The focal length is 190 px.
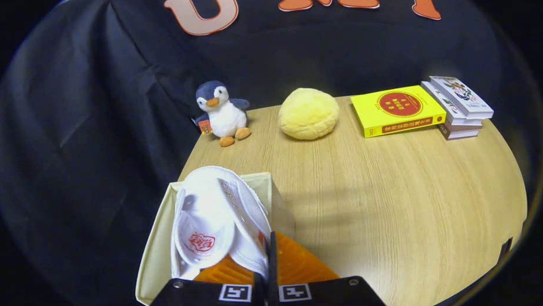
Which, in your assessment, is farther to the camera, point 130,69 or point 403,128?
point 130,69

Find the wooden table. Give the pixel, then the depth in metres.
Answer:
(388, 207), 0.326 metres

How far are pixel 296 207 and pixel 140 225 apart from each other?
813 millimetres

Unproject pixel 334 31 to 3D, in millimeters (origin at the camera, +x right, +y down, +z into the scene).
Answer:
(224, -482, 515)

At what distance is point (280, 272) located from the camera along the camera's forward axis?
0.09 m

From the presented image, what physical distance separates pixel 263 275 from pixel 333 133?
1.614ft

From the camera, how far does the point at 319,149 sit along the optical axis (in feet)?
1.63

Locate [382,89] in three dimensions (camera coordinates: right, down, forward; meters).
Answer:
(0.433, -0.283, 0.625)

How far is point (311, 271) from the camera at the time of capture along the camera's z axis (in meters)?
0.08

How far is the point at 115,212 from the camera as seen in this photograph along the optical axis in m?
0.60

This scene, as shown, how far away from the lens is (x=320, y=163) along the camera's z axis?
46.5cm

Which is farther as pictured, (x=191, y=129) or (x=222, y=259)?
(x=191, y=129)

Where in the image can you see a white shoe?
[212,213]

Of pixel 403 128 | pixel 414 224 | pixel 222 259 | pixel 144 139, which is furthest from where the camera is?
pixel 144 139

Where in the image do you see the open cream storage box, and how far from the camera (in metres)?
(154, 254), 0.199 metres

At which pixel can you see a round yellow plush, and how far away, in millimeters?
[308,113], 464 millimeters

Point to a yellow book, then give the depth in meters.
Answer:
[397, 110], 0.447 meters

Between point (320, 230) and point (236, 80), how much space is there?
2.358ft

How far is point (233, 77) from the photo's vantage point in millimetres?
756

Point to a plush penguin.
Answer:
[222,113]

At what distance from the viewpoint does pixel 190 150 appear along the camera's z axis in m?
1.05

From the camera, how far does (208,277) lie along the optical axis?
0.08 m
